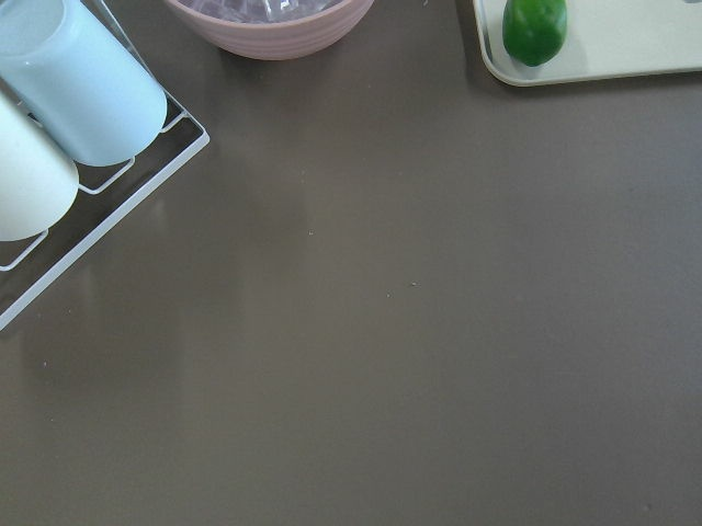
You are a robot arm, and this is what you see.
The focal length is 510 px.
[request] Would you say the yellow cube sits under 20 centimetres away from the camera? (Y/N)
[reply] yellow cube not visible
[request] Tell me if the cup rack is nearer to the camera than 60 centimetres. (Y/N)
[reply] Y
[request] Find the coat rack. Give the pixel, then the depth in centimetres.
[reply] no coat rack visible
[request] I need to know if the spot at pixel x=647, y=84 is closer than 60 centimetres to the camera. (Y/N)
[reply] Y
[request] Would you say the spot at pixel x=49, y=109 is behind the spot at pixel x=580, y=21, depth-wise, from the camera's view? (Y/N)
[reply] N
